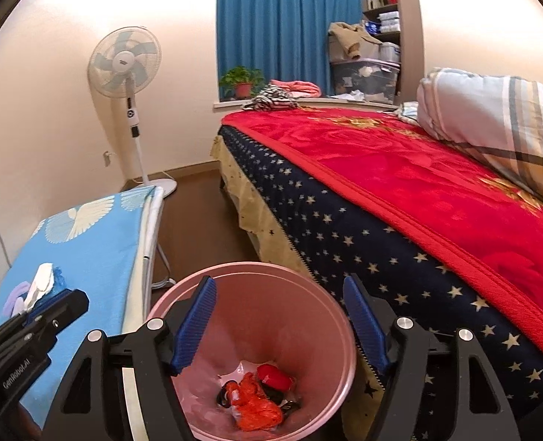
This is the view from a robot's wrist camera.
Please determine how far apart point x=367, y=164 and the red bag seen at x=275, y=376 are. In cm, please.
41.4 cm
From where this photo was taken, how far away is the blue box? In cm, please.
I don't see the blue box anywhere in the frame.
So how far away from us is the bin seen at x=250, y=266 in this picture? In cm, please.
32.7 cm
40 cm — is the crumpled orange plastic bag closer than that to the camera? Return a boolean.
true
